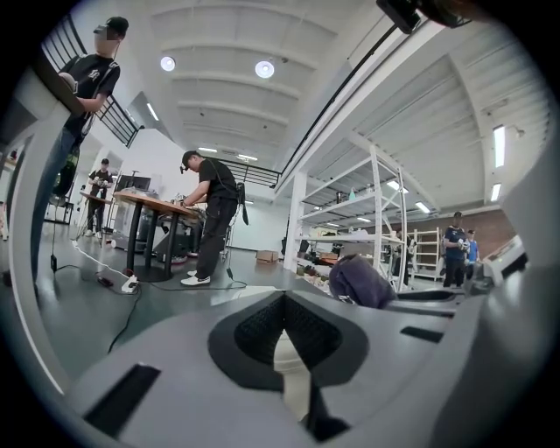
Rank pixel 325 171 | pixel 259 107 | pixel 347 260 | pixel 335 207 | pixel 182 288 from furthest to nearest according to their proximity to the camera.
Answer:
1. pixel 259 107
2. pixel 325 171
3. pixel 335 207
4. pixel 182 288
5. pixel 347 260

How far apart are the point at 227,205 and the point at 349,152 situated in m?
2.650

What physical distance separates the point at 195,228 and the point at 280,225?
418.8 centimetres

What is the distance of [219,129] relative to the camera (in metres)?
5.538

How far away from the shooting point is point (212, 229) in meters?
1.234

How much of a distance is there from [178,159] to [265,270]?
3940 mm

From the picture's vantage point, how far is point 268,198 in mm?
5305

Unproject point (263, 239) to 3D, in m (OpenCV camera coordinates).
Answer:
(-0.787, 0.652, 5.965)

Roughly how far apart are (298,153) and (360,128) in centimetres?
147.0

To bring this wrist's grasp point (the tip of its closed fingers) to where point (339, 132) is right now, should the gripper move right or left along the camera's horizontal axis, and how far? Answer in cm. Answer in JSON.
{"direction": "right", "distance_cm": 94.0}

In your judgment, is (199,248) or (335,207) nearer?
(335,207)

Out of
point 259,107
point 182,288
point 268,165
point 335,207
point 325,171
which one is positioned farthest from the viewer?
point 268,165

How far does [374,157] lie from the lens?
3.750 feet

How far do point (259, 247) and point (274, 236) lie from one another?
0.839 m

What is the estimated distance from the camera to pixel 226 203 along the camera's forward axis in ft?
4.341

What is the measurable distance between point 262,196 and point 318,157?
3148mm

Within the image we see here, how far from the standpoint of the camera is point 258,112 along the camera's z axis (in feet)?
14.737

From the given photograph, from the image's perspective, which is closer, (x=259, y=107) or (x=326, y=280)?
(x=326, y=280)

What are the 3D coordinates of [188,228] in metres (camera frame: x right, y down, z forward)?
(-1.574, 0.063, 1.981)

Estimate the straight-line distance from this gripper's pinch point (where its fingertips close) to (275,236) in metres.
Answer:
6.025

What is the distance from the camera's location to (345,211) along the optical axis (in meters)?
1.813

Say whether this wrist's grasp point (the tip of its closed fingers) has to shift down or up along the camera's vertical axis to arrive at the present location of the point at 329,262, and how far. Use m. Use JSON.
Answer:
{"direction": "down", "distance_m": 0.557}

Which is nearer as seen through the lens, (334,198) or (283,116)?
(334,198)

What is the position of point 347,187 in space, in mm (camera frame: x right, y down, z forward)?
(1060, -596, 1926)

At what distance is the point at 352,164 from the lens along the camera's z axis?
277.1cm

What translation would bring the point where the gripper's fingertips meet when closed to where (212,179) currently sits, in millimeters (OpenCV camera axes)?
(-713, -519, 1116)

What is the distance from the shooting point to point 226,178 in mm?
1323
